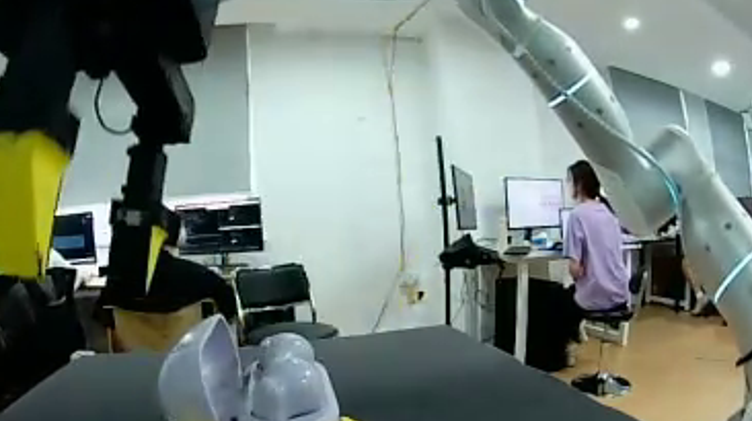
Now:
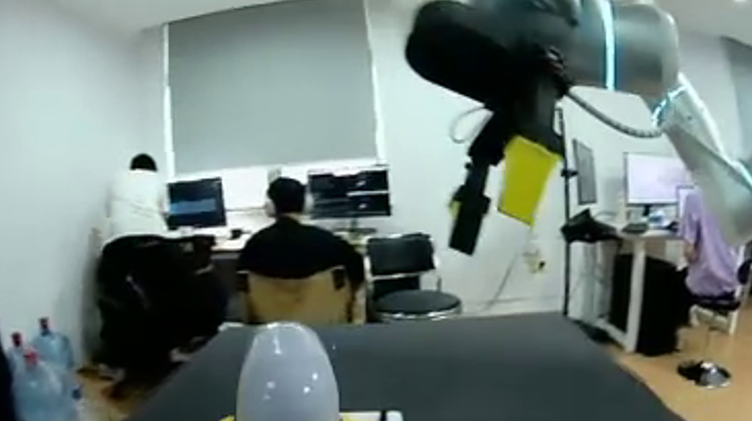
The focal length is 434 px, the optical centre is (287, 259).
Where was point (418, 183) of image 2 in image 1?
[288, 219]
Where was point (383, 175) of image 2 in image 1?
[255, 209]
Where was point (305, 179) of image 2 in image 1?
[178, 213]
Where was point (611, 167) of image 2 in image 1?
[490, 193]
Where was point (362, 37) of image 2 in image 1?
[242, 70]
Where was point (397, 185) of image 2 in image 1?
[269, 220]
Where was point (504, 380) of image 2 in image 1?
[398, 395]
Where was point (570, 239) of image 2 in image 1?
[449, 266]
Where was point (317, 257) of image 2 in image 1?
[188, 290]
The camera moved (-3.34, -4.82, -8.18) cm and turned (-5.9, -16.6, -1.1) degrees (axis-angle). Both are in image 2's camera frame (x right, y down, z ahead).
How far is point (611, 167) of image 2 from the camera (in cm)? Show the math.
Match in image 1: (490, 193)
Lens distortion: too large to triangulate
Depth ≈ 243.0 cm
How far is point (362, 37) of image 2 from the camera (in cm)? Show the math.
Match in image 1: (242, 70)
Lens distortion: too large to triangulate
Depth ≈ 280.4 cm
